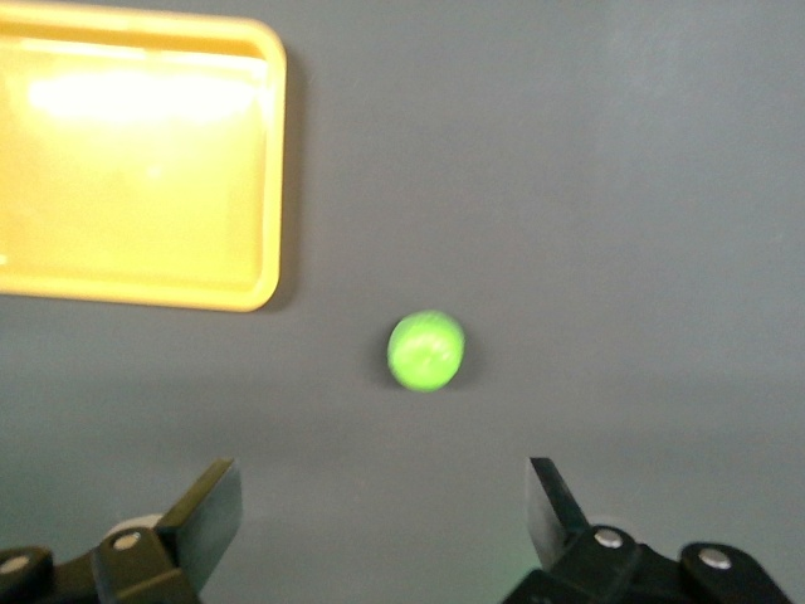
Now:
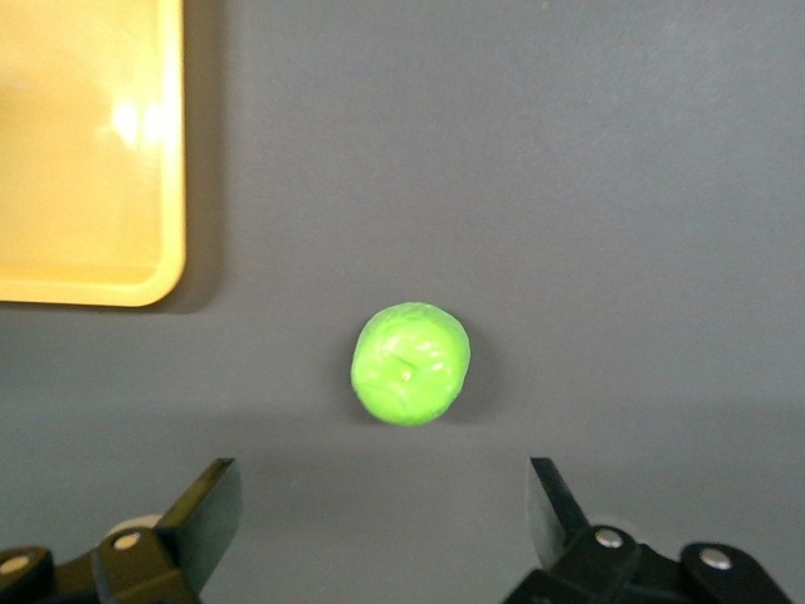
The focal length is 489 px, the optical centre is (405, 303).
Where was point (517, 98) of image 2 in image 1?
[498, 181]
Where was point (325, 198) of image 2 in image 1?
[367, 240]
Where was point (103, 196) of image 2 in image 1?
[211, 232]
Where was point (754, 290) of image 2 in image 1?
[641, 310]
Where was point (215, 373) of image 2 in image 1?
[287, 354]
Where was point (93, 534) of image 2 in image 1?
[196, 461]
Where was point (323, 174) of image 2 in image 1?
[367, 224]
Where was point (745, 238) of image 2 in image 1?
[638, 278]
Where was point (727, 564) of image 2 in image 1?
on the gripper
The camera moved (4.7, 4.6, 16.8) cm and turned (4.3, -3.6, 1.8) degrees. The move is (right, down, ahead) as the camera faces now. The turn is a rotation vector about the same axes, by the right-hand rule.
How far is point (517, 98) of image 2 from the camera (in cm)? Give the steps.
Same point in image 1: (498, 181)
Lens distortion: small
Without the rotation = (498, 181) rotated by (-4.3, 3.6, -1.8) degrees = (525, 215)
Shift in y = 215 - 98 = 117 px
Pixels from centre = 215 - 303 = -88 px
Depth = (focal length * move down - pixels from centre * move ahead) / shift = (489 * 4.6 - (-88) * 16.8) / 117 = (2249.4 - (-1478.4)) / 117 = 3727.8 / 117 = 31.9 cm
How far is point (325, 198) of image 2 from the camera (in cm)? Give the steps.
Same point in image 1: (367, 240)
Lens distortion: small
Without the rotation = (367, 240) rotated by (-4.3, 3.6, -1.8) degrees = (397, 278)
Shift in y = 278 - 198 = 80 px
Pixels from centre = 278 - 303 = -25 px
Depth = (focal length * move down - pixels from centre * move ahead) / shift = (489 * 4.6 - (-25) * 16.8) / 80 = (2249.4 - (-420)) / 80 = 2669.4 / 80 = 33.4 cm
